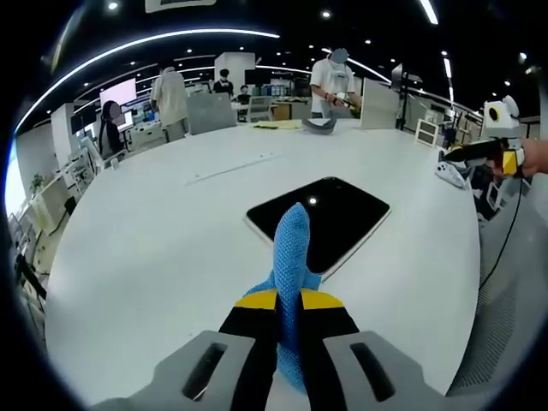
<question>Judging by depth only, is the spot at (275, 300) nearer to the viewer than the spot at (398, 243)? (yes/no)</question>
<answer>yes</answer>
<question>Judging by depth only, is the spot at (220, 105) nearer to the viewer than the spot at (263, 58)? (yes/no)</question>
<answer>yes</answer>
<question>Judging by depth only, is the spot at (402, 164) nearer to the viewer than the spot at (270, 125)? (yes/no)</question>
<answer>yes</answer>
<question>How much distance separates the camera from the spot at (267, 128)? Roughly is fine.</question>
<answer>~884 millimeters</answer>
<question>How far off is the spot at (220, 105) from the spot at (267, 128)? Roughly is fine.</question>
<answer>~894 millimeters</answer>
